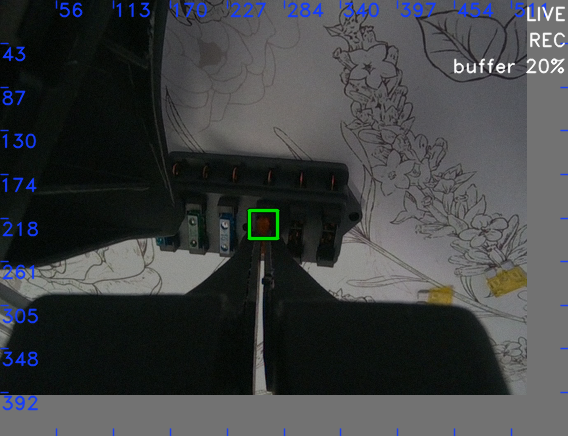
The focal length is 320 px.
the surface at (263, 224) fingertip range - 8 millimetres.
